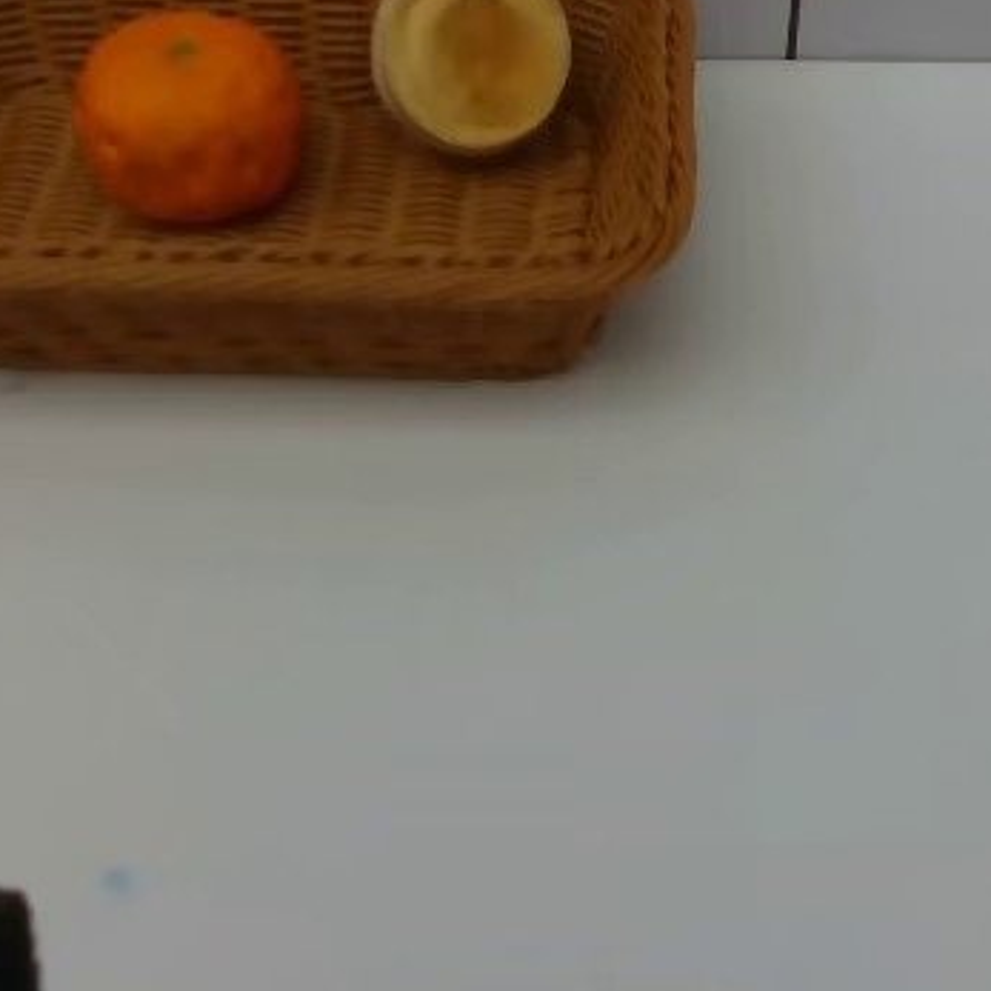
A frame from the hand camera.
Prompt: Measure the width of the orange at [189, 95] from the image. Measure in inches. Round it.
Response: 3 inches, roughly.

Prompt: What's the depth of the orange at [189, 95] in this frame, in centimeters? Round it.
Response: 57 centimeters.

